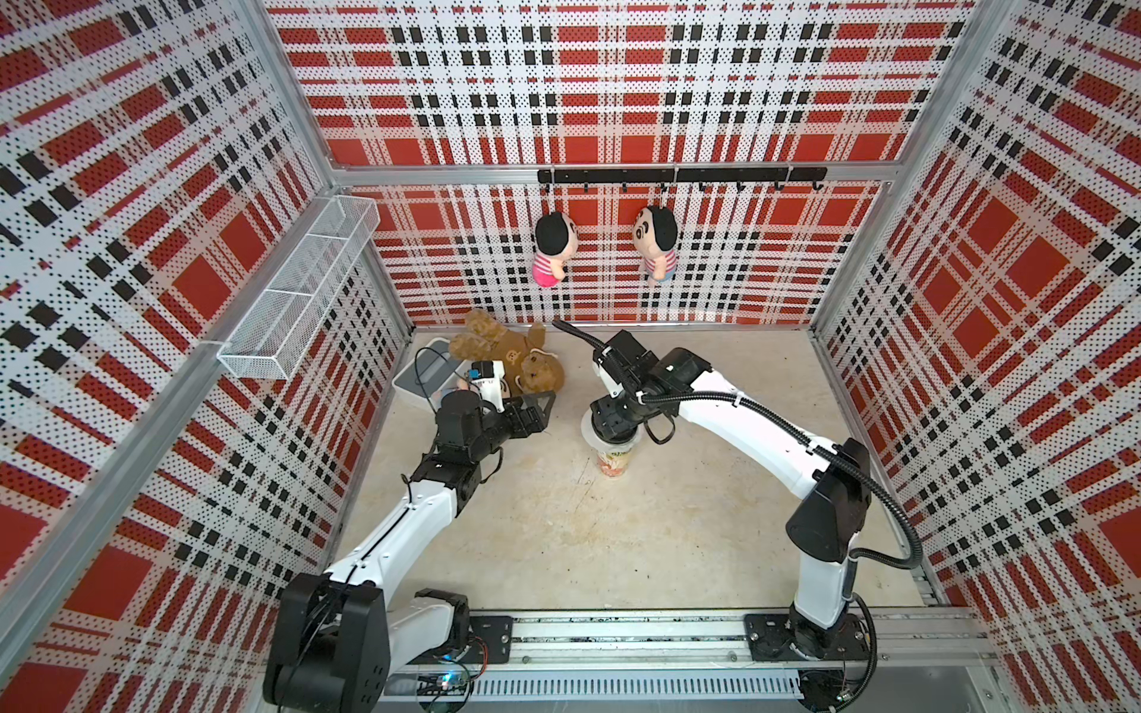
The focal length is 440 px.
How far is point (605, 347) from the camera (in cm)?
62.2
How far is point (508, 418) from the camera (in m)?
0.74
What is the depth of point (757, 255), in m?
1.12
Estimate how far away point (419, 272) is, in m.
1.14
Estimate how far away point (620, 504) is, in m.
0.92
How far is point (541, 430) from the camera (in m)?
0.74
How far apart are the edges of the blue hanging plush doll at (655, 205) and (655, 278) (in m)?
0.16
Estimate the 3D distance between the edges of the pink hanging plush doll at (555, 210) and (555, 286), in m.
0.17
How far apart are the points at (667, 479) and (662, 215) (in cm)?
57.2
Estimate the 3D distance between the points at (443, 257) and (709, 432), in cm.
84.8
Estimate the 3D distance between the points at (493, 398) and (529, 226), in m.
0.49
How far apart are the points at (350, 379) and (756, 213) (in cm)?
102.4
